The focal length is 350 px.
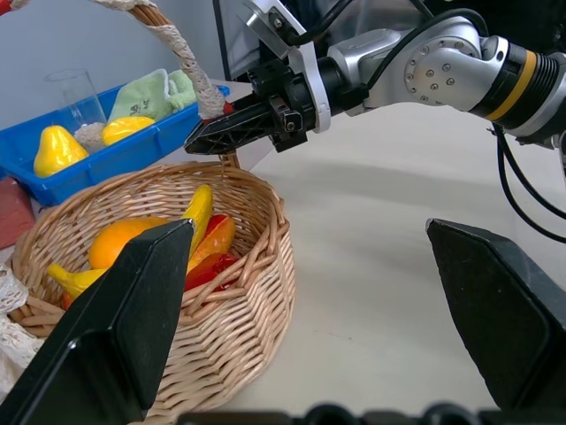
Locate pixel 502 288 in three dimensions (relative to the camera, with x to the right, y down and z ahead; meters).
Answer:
(0.044, 0.015, 0.069)

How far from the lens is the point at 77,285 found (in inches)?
9.32

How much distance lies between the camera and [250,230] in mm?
318

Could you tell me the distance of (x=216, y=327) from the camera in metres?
0.195

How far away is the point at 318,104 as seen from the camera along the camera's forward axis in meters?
0.255

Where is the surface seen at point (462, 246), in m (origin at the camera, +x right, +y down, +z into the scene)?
(0.044, 0.008, 0.083)

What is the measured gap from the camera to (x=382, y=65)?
0.827ft

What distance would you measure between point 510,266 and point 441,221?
0.029 metres

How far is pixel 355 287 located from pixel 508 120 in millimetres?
180

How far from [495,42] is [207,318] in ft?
0.867

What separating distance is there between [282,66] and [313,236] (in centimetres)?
18.0

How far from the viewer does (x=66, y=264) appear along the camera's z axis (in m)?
0.283

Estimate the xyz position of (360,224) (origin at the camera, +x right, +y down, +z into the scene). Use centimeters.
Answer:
(8.6, 1.2, 38.2)

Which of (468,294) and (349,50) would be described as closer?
(468,294)

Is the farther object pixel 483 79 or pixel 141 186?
pixel 141 186

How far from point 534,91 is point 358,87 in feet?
0.398

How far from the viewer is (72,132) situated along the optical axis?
56.4cm

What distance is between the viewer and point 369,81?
263 millimetres

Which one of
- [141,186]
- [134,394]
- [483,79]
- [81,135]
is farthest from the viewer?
[81,135]

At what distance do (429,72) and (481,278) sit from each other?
8.62 inches

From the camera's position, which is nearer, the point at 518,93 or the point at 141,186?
the point at 518,93

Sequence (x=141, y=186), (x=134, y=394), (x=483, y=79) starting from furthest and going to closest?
(x=141, y=186) → (x=483, y=79) → (x=134, y=394)

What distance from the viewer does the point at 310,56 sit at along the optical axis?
0.250 metres
